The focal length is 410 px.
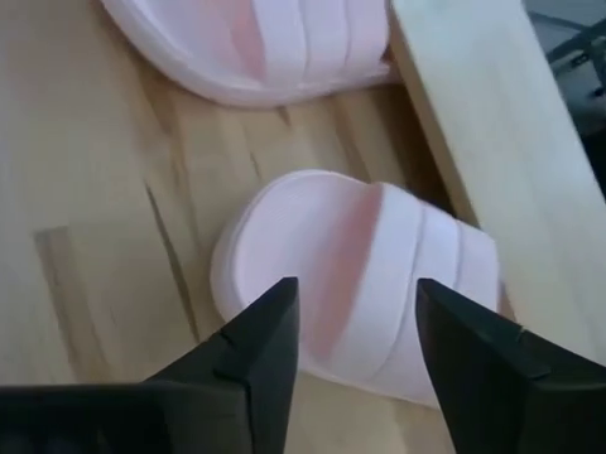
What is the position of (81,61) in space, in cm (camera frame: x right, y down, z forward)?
(-9.3, -7.0, 17.8)

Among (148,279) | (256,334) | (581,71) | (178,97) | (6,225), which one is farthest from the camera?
(581,71)

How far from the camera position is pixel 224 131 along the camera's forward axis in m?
0.207

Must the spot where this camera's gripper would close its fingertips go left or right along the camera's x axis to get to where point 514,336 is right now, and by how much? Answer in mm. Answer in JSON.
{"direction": "right", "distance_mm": 20}

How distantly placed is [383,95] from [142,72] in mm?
159

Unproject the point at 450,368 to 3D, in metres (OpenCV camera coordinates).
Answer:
(0.031, 0.029, 0.084)

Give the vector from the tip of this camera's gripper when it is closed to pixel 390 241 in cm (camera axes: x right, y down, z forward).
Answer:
(2.0, -1.2, 6.5)

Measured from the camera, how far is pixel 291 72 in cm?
20.2

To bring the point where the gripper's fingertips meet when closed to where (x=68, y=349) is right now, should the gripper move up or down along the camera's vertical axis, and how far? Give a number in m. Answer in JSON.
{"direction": "down", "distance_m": 0.026}

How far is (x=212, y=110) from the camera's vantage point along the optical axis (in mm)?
206

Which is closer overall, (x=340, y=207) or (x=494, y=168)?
(x=340, y=207)

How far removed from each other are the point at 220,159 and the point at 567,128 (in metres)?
0.304

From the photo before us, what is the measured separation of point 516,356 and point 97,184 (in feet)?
0.529

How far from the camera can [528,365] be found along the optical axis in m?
0.061

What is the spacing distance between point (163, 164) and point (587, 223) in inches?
12.61

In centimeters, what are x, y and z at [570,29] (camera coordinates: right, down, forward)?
(192.8, -142.6, 281.8)

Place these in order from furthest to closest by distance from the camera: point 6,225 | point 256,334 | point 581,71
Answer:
1. point 581,71
2. point 6,225
3. point 256,334

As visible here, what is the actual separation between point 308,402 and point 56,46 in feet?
0.623

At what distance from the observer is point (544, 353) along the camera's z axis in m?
0.064

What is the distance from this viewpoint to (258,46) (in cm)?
18.7

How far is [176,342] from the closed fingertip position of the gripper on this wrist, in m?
0.097

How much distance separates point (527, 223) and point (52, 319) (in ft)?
0.865

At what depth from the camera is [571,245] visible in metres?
0.292

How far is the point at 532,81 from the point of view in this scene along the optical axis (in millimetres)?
319

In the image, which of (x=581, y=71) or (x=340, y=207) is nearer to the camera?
(x=340, y=207)

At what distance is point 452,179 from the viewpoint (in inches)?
9.32

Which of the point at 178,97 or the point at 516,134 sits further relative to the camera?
the point at 516,134
